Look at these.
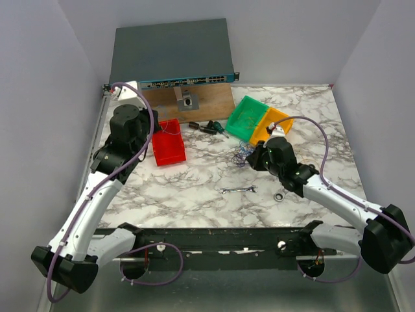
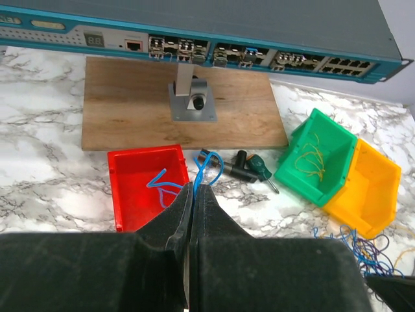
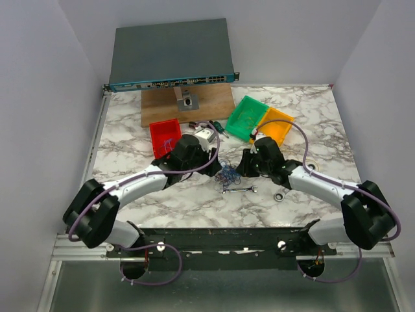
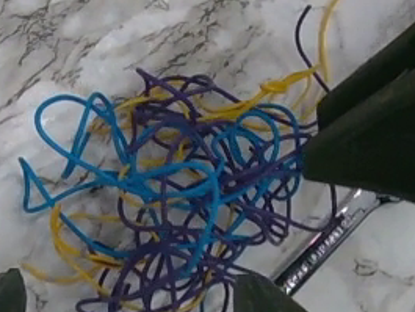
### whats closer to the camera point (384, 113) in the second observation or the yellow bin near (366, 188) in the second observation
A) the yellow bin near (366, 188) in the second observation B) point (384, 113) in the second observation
A) the yellow bin near (366, 188) in the second observation

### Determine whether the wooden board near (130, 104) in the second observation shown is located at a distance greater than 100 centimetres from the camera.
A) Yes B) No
B) No

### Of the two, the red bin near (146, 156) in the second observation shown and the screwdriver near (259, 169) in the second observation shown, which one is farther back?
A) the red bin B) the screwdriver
B) the screwdriver

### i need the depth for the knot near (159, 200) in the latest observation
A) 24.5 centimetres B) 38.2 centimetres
A) 24.5 centimetres

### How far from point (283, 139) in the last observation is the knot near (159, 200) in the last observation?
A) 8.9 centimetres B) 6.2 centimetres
B) 6.2 centimetres

